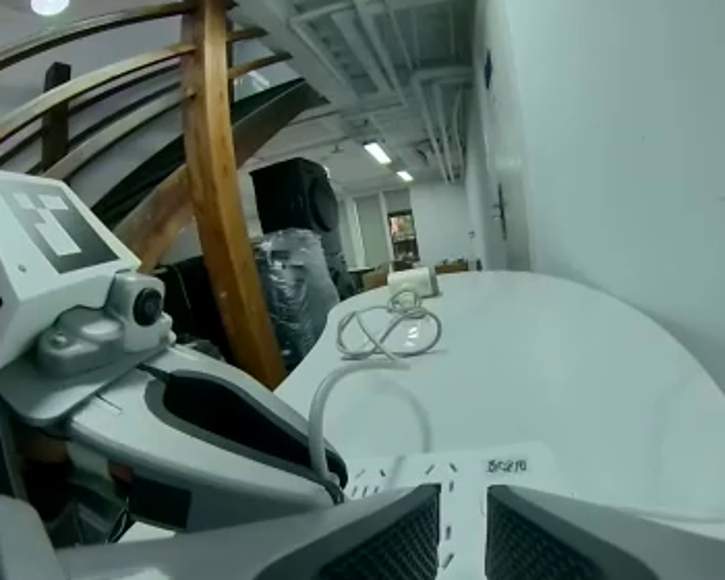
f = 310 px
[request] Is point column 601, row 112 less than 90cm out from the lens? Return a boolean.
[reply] True
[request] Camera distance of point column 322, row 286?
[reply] 206.1cm or so.
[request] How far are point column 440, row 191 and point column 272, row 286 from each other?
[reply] About 282.1cm, straight-line.
